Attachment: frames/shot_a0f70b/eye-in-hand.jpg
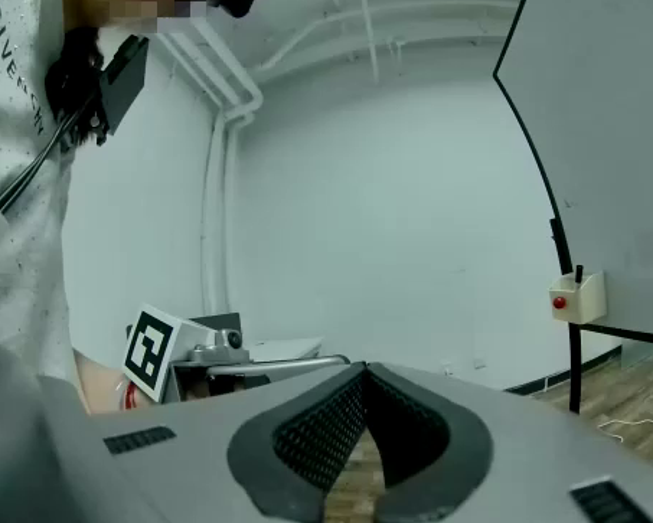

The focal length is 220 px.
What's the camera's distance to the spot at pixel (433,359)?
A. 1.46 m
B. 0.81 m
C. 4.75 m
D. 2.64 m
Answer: A. 1.46 m
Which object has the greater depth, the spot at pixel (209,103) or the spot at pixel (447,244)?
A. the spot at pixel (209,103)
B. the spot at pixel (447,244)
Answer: A. the spot at pixel (209,103)
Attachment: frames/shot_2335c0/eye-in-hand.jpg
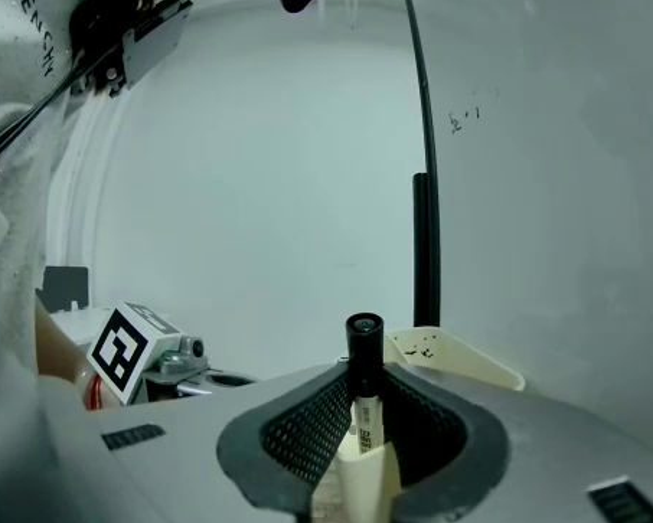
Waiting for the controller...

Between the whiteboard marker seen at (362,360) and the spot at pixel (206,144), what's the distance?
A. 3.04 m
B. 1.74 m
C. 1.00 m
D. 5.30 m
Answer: B. 1.74 m
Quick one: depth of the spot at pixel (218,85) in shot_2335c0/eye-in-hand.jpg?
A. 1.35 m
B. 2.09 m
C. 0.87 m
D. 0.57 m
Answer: A. 1.35 m
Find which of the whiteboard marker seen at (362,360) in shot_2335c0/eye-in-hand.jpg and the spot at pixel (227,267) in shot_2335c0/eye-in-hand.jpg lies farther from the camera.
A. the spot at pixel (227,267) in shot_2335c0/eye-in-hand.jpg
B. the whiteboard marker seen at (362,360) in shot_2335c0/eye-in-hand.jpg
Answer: A. the spot at pixel (227,267) in shot_2335c0/eye-in-hand.jpg
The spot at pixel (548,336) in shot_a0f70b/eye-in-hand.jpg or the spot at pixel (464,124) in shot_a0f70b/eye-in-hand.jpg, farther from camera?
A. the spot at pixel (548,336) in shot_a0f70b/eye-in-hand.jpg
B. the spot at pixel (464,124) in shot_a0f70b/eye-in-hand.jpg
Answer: B. the spot at pixel (464,124) in shot_a0f70b/eye-in-hand.jpg
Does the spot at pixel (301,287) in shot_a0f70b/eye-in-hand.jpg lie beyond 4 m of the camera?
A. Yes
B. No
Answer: B. No
